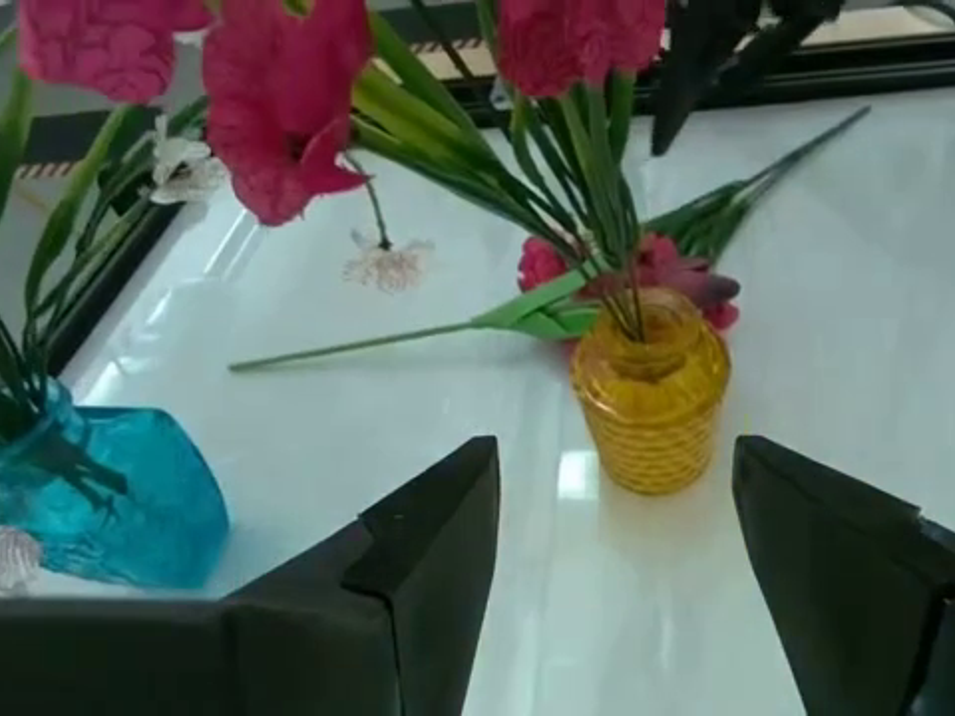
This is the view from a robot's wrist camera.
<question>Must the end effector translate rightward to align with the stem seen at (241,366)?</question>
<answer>no</answer>
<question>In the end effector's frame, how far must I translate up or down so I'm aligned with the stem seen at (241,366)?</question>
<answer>Shift 9.6 cm down.</answer>
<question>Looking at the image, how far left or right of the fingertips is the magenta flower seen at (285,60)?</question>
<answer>That's 4.2 cm left.</answer>
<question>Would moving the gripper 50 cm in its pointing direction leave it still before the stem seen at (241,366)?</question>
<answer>no</answer>
